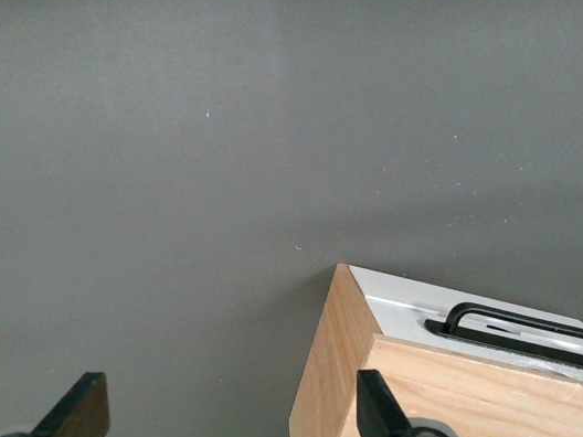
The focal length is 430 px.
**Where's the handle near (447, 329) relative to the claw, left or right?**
Right for the handle near (447, 329).

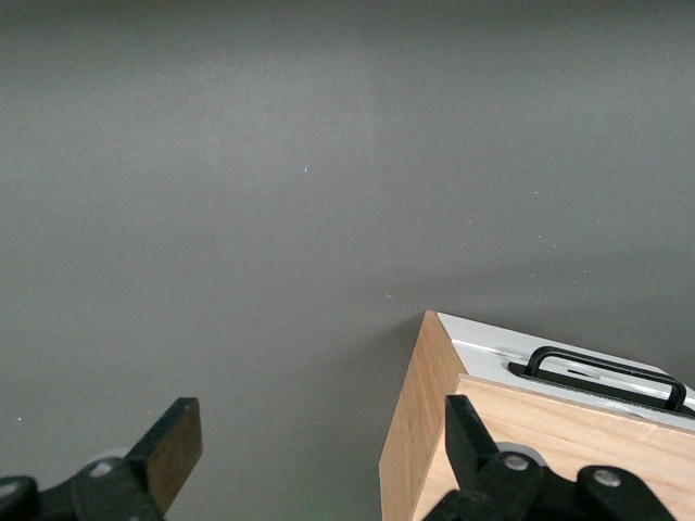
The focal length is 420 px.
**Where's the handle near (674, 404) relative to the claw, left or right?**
Right for the handle near (674, 404).

